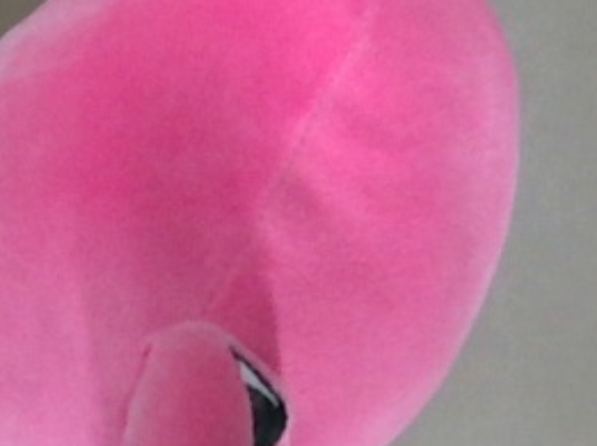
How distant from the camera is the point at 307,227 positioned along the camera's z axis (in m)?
0.171

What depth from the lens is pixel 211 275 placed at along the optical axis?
0.535 feet

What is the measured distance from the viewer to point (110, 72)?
0.627ft

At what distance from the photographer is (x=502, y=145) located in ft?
0.679

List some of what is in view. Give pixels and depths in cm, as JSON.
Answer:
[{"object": "toy", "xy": [241, 211], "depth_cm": 16.8}]

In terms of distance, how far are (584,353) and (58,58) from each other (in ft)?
1.945

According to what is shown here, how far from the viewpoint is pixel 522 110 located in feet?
1.941

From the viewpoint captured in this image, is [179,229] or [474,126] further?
[474,126]

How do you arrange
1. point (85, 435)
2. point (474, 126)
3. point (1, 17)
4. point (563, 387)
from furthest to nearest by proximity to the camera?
1. point (563, 387)
2. point (1, 17)
3. point (474, 126)
4. point (85, 435)

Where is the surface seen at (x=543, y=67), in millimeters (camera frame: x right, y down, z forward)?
(154, -98, 572)

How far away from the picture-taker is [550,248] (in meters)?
0.650

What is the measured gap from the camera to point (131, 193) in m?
0.174

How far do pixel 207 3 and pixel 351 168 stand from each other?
5.1 cm

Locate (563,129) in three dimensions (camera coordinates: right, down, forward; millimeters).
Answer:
(174, -62, 597)

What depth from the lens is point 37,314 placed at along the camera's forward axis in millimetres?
174

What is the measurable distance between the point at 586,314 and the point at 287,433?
575 millimetres

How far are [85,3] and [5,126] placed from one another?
1.52 inches

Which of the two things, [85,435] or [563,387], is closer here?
[85,435]
